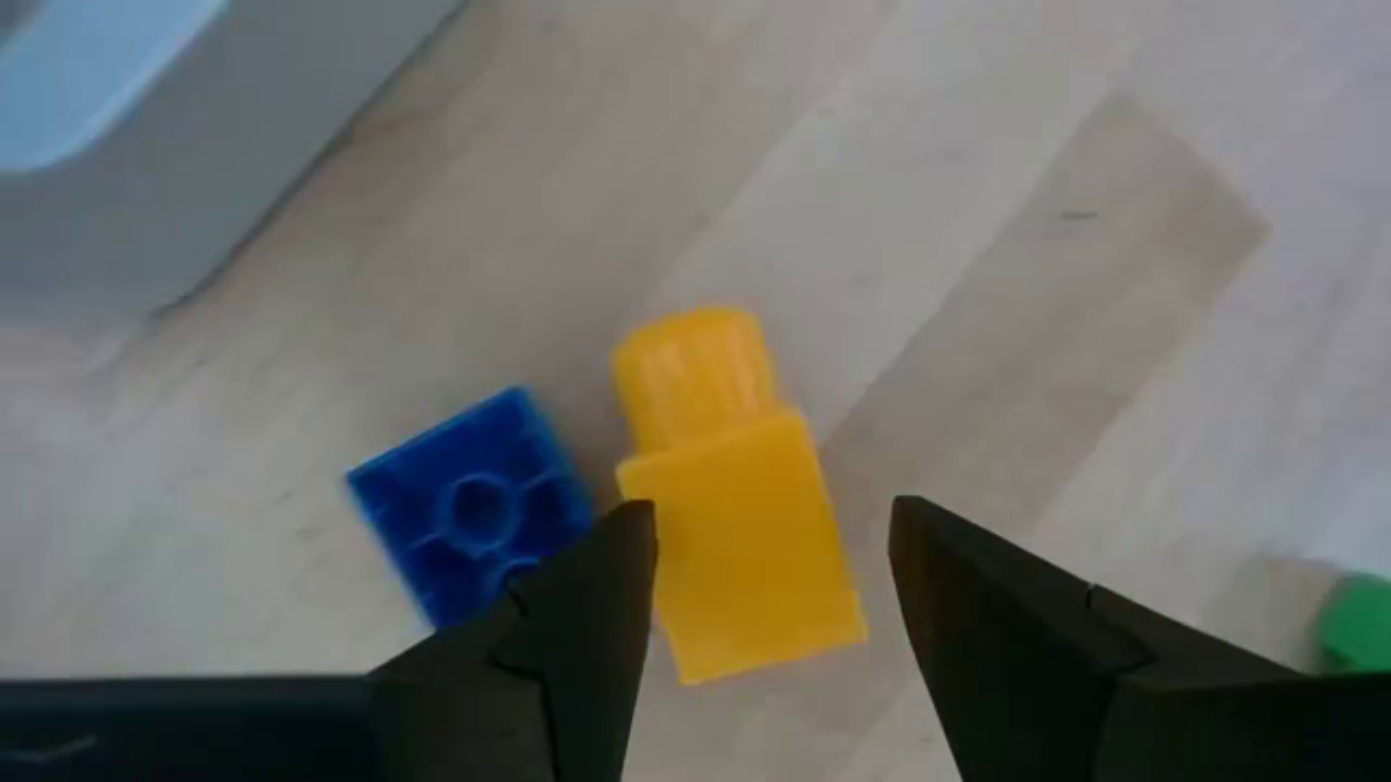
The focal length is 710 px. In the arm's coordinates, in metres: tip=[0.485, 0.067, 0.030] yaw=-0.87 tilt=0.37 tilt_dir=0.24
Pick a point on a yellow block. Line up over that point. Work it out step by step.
Yellow block: at (729, 511)
Where the gripper would land: (766, 521)
Gap right in the image: about -0.006 m
Gap up in the image: about 0.001 m
Image right, in the arm's axes = (cos(yaw), sin(yaw)) = (cos(-0.87), sin(-0.87)) = (0.645, -0.764)
Image up, in the arm's axes = (-sin(yaw), cos(yaw)) = (0.764, 0.645)
Move = gap right * image right + gap up * image up = -0.006 * (0.645, -0.764) + 0.001 * (0.764, 0.645) = (-0.003, 0.005) m
Goal = tip + move = (0.485, 0.067) + (-0.003, 0.005) = (0.482, 0.072) m
Distance to move = sqrt((-0.003)^2 + 0.005^2) = 0.006 m
Lined up before the move (within 0.02 m)? 0.006 < 0.02, so yes
